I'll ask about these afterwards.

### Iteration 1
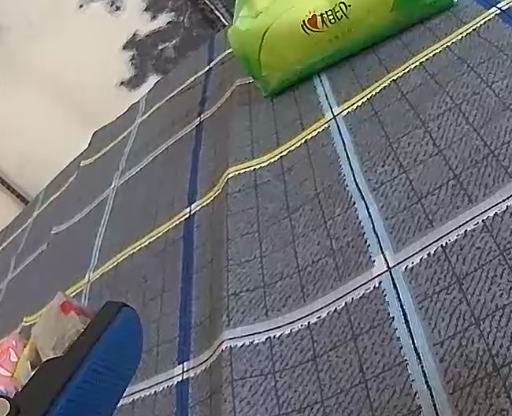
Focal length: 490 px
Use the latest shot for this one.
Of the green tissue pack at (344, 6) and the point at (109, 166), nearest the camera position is the green tissue pack at (344, 6).

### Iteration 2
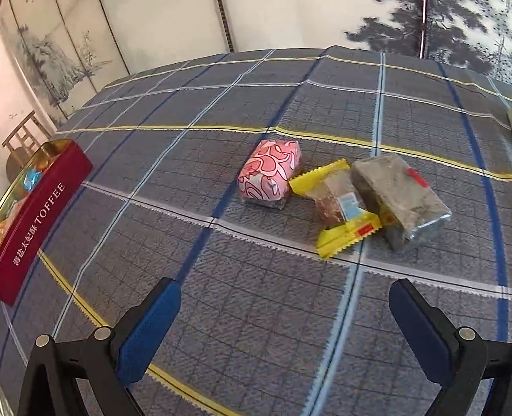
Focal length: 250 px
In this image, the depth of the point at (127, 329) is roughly 6.9 cm.
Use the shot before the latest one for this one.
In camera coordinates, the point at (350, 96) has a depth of 25.1 cm.
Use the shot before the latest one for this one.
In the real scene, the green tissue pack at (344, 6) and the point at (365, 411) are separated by 20.7 cm, point to point.

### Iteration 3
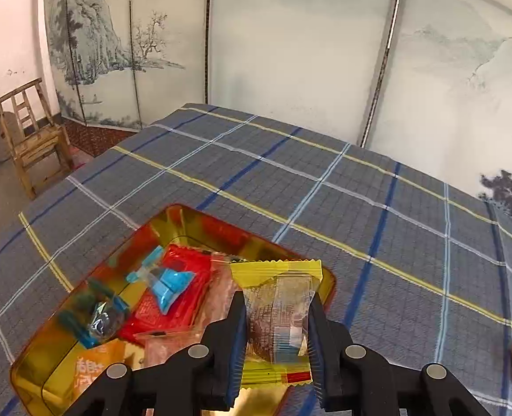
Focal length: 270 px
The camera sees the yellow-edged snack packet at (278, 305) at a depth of 10.3 cm.
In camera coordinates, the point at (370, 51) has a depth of 50.2 cm.
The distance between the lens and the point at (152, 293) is 20.7 cm.

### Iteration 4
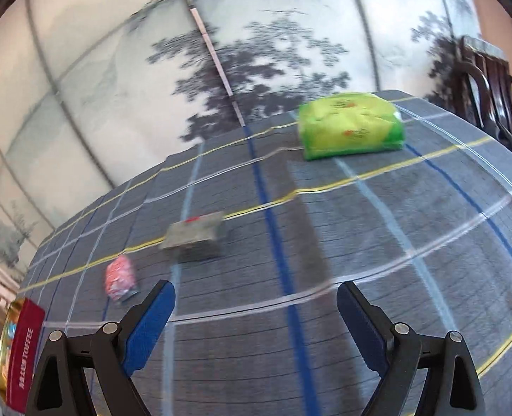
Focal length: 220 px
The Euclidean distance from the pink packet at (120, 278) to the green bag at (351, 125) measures 31.1 cm.

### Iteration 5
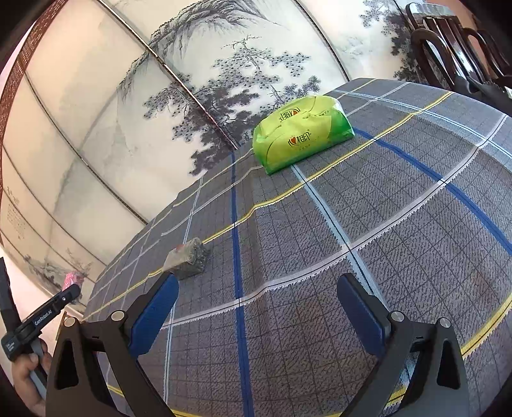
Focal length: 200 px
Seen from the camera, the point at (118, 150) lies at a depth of 55.3 cm.
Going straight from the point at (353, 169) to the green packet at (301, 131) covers 8.4 cm.

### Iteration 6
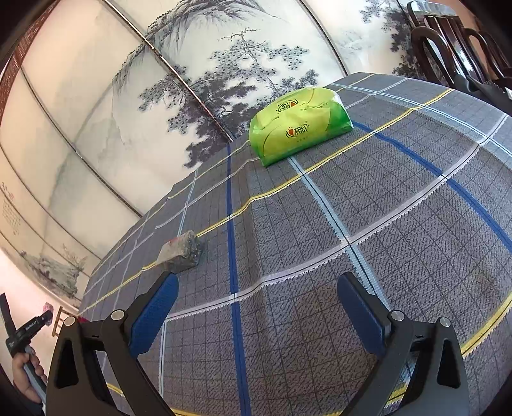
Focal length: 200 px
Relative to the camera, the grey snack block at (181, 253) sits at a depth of 20.8 cm.
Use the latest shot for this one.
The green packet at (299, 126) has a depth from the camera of 22.0 cm.
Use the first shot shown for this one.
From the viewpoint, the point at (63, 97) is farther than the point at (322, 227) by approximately 50.7 cm.
